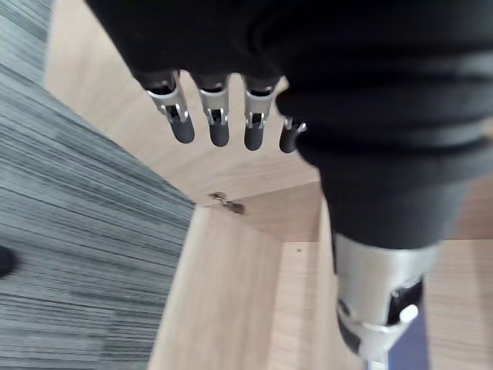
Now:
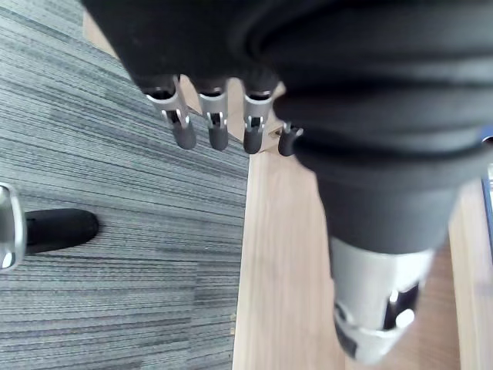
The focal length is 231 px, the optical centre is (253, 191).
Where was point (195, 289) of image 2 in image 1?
[105, 339]
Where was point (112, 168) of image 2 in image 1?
[43, 206]
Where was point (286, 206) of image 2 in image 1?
[220, 259]
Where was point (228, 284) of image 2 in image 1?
[144, 336]
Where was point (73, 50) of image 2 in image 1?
[35, 95]
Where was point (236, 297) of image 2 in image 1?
[150, 352]
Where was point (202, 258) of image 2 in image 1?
[120, 306]
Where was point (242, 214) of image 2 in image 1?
[174, 264]
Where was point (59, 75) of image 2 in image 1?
[14, 116]
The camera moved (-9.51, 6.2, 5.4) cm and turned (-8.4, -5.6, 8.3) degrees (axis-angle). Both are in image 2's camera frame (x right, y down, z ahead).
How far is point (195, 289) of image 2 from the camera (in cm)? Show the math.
In image 1: (105, 339)
Lens distortion: small
Corrected for the turn = (105, 339) rotated by (8.4, 5.6, -8.3) degrees = (162, 305)
Disparity in x = 162 - 195 = -33 px
Pixels from centre = 162 - 253 = -91 px
Depth = (focal length · move right - pixels from centre · move ahead) / disparity = (231 · (-9.51) - (-91) · 5.4) / (-33) = (-2196.81 - (-491.4)) / (-33) = -1705.41 / (-33) = 51.7 cm
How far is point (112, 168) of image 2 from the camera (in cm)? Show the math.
In image 1: (43, 206)
Lens distortion: small
Corrected for the turn = (43, 206) rotated by (8.4, 5.6, -8.3) degrees = (84, 198)
Disparity in y = 198 - 168 = 30 px
Pixels from centre = 198 - 191 = 7 px
Depth = (focal length · move down - pixels from centre · move ahead) / disparity = (231 · 6.2 - 7 · 5.4) / 30 = (1432.2 - 37.8) / 30 = 1394.4 / 30 = 46.5 cm
